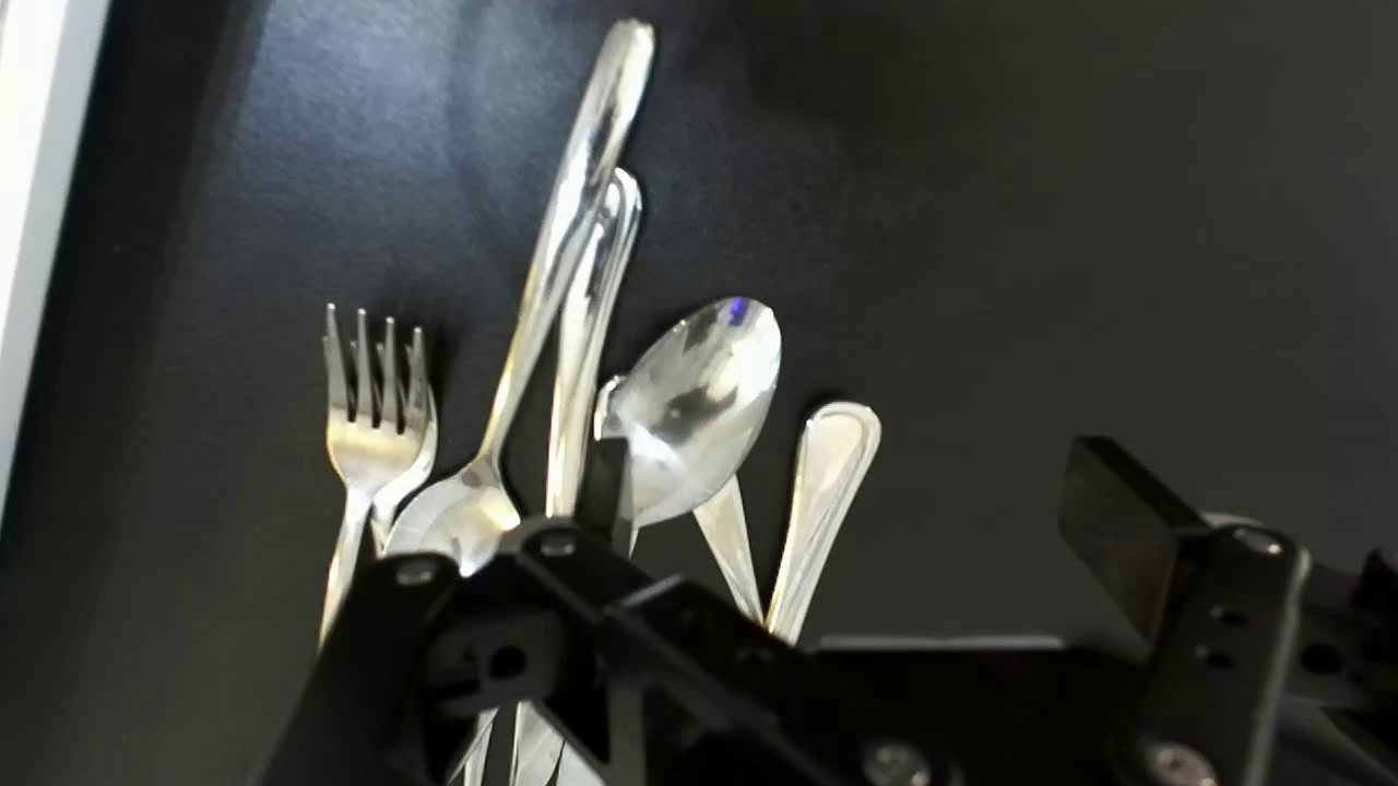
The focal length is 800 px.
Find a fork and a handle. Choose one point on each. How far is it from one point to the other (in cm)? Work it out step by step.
Fork: at (376, 440), depth ≈ 22.4 cm
Handle: at (842, 432), depth ≈ 23.4 cm
Gap in the image plane ≈ 13.2 cm
Depth gap = 23.4 − 22.4 = 1.0 cm
Distance = √(gap in the image plane² + depth gap²) = √(13.2² + 1.0²) = 13.2 cm
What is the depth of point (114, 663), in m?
0.249
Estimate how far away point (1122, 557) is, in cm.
13.8
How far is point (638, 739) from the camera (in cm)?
9.8
